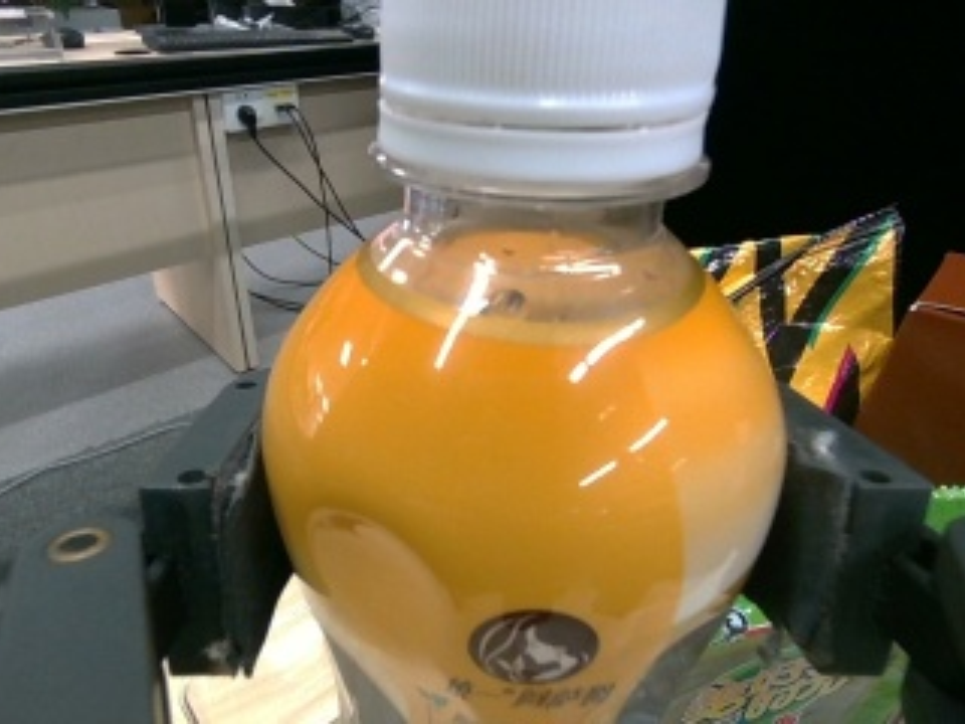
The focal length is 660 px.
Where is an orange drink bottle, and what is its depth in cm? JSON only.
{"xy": [523, 438], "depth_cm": 6.0}
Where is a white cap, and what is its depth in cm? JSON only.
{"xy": [547, 73], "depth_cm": 5.7}
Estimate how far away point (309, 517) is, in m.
0.069
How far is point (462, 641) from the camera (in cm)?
6.5
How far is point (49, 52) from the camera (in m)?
1.198
